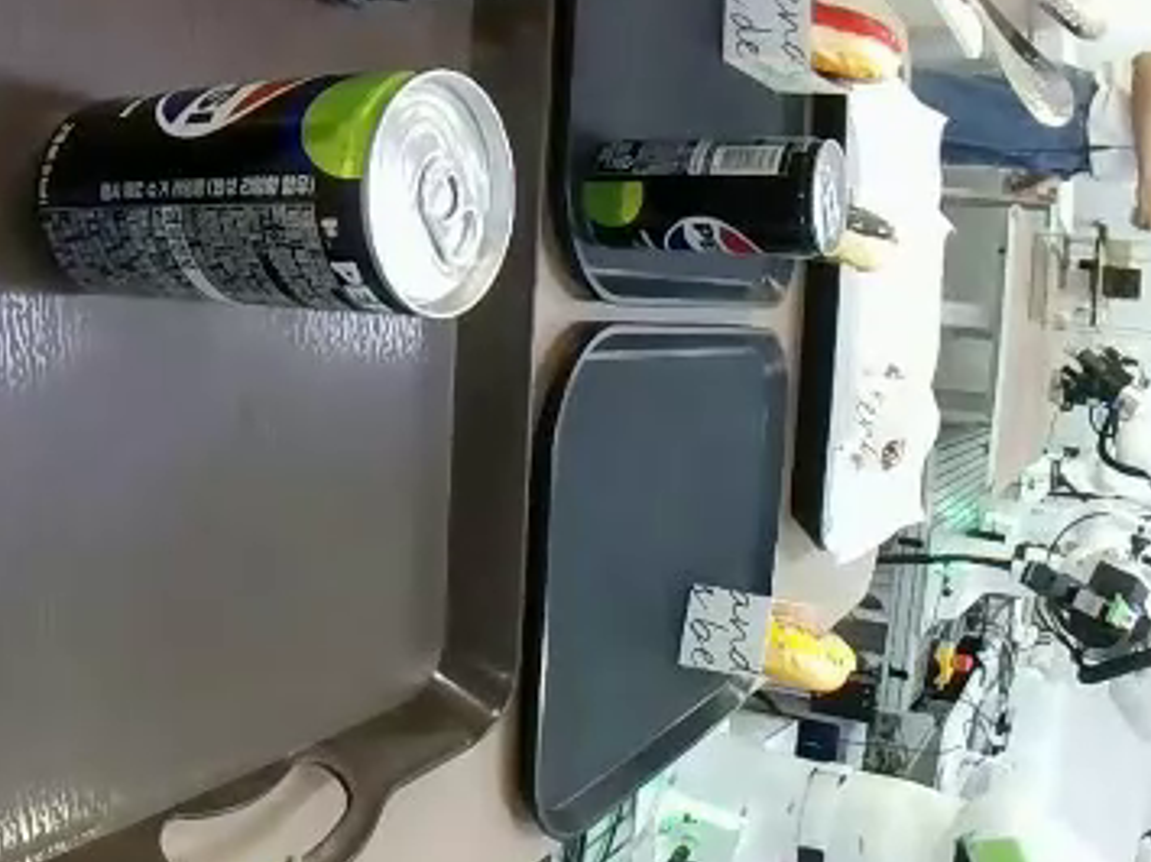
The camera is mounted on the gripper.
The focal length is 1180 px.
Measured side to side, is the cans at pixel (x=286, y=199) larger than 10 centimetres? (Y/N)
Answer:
N.
